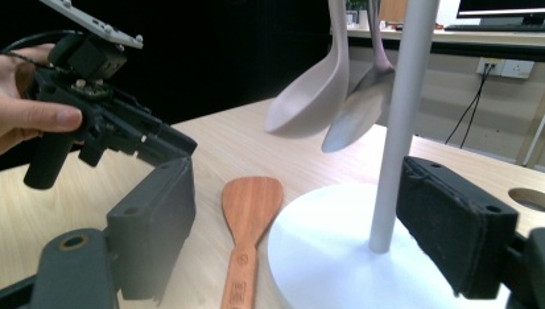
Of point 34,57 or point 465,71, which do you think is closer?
point 34,57

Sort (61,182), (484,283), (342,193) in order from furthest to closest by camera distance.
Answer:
1. (61,182)
2. (342,193)
3. (484,283)

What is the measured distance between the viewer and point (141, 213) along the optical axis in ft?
0.209

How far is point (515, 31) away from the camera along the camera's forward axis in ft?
4.019

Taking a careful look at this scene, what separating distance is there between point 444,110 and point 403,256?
1.310m

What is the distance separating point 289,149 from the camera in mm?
468

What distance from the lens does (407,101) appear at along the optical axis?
192mm

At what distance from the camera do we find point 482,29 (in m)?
1.300

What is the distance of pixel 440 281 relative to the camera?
0.733 feet

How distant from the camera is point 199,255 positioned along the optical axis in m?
0.269

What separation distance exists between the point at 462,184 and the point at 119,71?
1.334 m

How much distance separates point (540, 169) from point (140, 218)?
1557 mm

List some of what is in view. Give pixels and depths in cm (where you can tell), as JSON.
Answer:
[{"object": "spatula", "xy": [250, 221], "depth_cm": 30.3}, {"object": "pole", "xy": [400, 122], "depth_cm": 19.9}, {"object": "ladle", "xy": [309, 97]}]

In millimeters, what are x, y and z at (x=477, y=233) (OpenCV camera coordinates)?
(48, 18, 66)

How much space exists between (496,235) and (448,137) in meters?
1.506

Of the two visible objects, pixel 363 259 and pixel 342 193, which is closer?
pixel 363 259

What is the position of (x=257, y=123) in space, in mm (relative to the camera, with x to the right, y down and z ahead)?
(-29, -63, 579)

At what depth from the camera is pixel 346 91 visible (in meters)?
0.192
